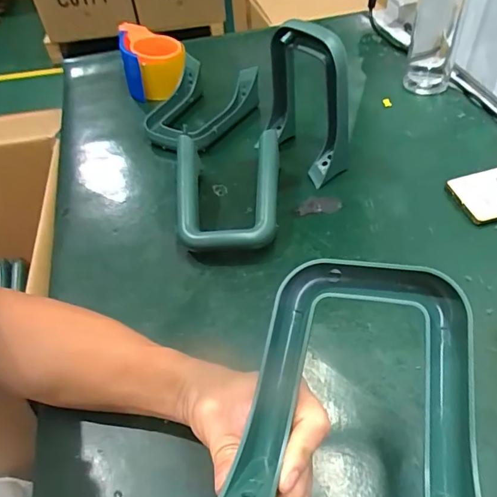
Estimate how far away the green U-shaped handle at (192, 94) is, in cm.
62.6
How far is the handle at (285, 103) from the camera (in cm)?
52.0
